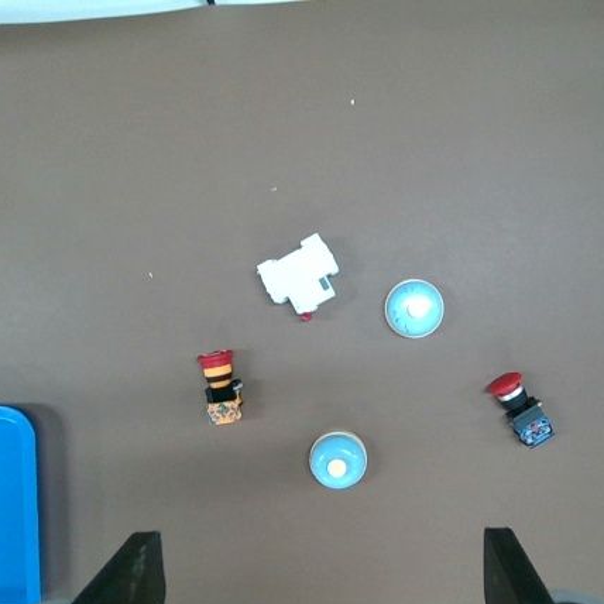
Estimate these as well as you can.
Q: What's the fingertip-to-target distance if the target is the glossy round blue bell located at (414, 306) (inches)?
A: 16.6
